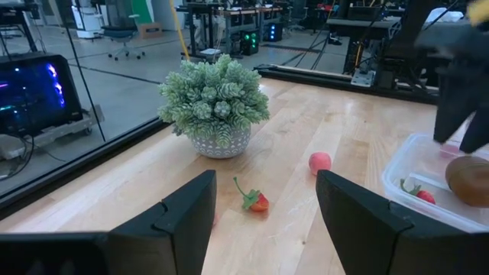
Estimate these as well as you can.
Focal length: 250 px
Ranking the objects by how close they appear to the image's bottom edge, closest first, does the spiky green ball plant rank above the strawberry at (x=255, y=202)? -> No.
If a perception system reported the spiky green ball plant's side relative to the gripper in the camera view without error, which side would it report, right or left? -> Left.
